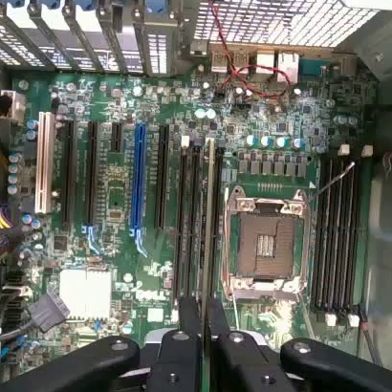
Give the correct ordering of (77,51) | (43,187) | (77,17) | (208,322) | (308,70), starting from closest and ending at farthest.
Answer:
(208,322) < (77,17) < (77,51) < (43,187) < (308,70)

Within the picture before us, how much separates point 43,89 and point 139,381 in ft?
0.939

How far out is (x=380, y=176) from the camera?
34.0cm

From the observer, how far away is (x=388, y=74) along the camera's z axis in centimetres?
28.3

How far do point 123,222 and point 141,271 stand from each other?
4.7 centimetres

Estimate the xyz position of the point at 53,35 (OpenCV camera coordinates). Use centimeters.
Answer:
(-9.4, -10.6, 24.2)

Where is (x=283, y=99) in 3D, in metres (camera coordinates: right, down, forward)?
(0.076, -0.084, 0.336)

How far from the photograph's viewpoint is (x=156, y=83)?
32.6 centimetres

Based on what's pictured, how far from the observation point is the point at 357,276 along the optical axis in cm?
34.9

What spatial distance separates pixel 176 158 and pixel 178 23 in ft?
0.413

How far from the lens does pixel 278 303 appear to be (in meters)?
0.340

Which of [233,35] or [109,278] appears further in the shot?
[109,278]

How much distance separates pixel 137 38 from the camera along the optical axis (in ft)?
0.796

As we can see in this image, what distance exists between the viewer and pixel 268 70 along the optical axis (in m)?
0.305

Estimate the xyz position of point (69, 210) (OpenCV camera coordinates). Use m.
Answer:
(-0.108, 0.013, 0.314)

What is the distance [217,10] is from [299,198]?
175 millimetres

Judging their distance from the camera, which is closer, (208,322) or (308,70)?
(208,322)

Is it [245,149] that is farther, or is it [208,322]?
[245,149]

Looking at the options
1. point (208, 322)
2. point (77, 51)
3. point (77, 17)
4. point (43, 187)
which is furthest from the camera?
point (43, 187)

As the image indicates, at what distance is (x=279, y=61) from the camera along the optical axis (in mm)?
305

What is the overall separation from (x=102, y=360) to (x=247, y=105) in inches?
10.62

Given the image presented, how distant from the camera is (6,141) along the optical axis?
314mm

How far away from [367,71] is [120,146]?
22.6 centimetres
